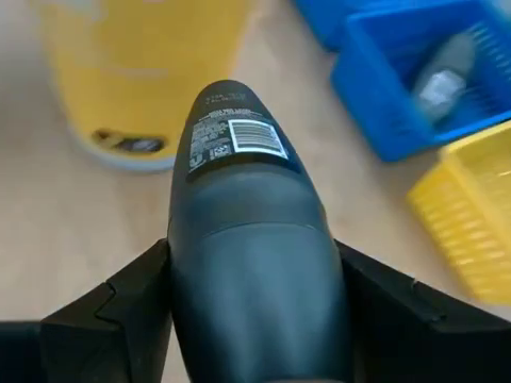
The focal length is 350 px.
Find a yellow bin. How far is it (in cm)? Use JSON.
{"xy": [481, 197], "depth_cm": 20.8}
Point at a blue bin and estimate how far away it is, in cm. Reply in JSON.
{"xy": [396, 37], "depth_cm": 29.0}
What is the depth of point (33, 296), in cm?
19.3
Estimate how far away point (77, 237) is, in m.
0.210
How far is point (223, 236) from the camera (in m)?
0.076
